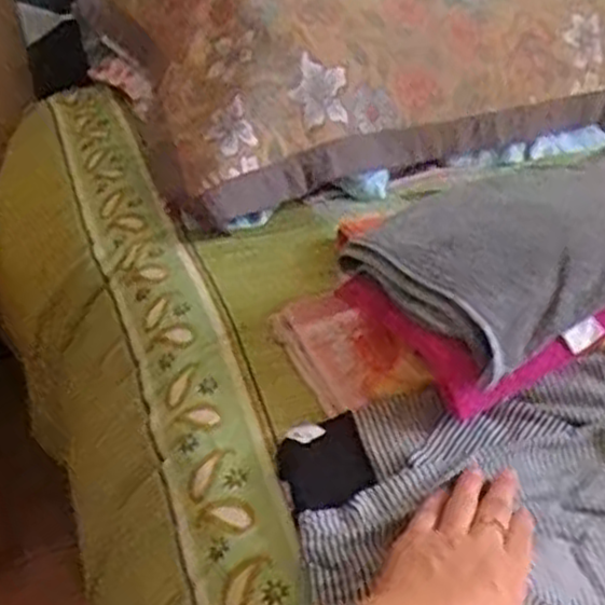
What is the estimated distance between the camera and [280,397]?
0.643 m

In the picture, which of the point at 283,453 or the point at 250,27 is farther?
the point at 250,27

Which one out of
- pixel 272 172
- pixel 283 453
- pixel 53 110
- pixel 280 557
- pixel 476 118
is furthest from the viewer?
pixel 53 110

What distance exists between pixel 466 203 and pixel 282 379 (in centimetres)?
19.8

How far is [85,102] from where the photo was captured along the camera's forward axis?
3.286 feet

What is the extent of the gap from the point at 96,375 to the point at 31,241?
0.630 ft

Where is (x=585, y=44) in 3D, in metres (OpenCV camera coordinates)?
(0.312, -0.285, 0.932)

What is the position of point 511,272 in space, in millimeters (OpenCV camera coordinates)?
(147, -21, 591)

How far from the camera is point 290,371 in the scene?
2.170 ft

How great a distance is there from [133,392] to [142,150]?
30.4cm

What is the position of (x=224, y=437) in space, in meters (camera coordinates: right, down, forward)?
(-0.057, 0.100, 0.625)

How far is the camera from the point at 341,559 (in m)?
0.519

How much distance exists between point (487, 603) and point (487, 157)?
59.6 cm

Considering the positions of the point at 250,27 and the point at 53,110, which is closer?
the point at 250,27

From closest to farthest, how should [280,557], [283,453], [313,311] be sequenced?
[280,557] → [283,453] → [313,311]

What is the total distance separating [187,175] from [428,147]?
258 mm

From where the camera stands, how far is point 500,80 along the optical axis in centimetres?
89.5

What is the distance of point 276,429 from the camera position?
2.033 feet

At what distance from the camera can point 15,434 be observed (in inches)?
42.33

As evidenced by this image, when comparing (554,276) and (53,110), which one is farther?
(53,110)

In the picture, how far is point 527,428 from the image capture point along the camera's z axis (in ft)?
1.897

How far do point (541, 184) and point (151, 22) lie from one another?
515mm

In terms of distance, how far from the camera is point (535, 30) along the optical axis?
0.904m
